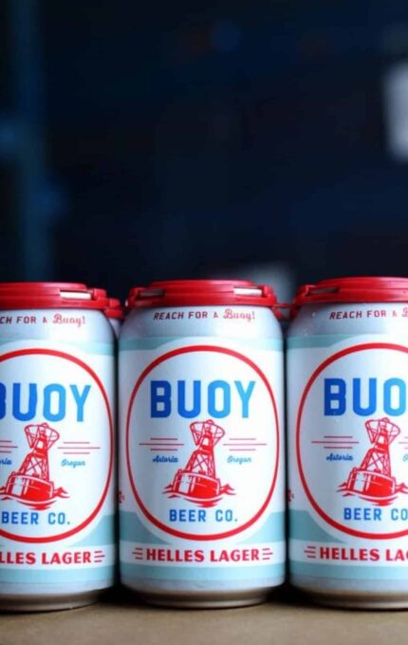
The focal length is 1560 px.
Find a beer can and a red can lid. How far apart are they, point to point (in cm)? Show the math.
Beer can: pixel (201, 445), depth: about 58.8 cm
Red can lid: pixel (200, 293), depth: about 59.7 cm
Gap across the image: about 5.7 cm
Depth gap = 59.7 - 58.8 = 0.9 cm
Total distance = sqrt(gap across the image^2 + depth gap^2) = sqrt(5.7^2 + 0.9^2) = 5.8 cm
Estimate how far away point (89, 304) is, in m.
0.607
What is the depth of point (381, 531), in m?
0.585
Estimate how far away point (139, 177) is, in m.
0.753
